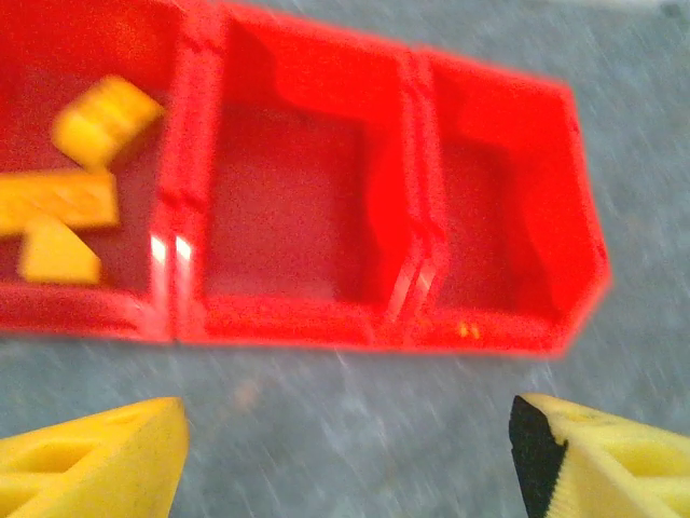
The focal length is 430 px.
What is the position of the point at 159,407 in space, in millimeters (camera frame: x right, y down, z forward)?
(-37, 30, 86)

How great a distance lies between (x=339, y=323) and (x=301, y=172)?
0.119m

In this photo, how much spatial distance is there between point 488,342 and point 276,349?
0.131m

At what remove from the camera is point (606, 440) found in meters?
0.068

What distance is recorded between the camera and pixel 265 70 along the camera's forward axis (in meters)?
0.266

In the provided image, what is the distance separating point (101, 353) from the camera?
23.2 centimetres

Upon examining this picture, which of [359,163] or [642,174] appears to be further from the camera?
[642,174]

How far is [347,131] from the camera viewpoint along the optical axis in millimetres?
316

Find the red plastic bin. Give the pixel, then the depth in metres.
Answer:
(87, 313), 0.202 metres

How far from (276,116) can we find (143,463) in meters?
0.266

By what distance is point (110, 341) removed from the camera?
0.772 ft

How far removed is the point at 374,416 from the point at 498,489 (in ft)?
0.314

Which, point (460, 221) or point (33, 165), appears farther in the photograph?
point (460, 221)

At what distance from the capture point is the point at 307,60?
25.8 cm

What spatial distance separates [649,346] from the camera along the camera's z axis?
34.3cm

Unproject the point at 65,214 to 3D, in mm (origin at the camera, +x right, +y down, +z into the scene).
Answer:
(-151, -25, 232)

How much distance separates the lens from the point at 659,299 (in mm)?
362

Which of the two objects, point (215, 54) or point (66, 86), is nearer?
point (215, 54)
